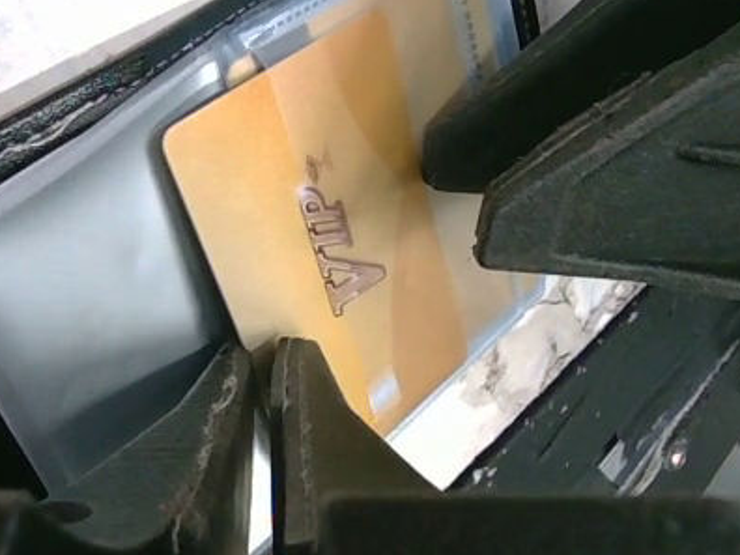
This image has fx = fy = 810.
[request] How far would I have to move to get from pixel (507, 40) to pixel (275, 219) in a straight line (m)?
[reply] 0.082 meters
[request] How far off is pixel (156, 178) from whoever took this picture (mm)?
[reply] 132 millimeters
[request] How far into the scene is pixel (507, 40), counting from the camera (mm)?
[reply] 194 millimeters
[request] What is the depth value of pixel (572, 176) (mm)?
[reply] 133 millimeters
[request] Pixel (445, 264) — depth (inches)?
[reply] 7.4 inches
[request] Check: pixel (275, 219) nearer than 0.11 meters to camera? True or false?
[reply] false
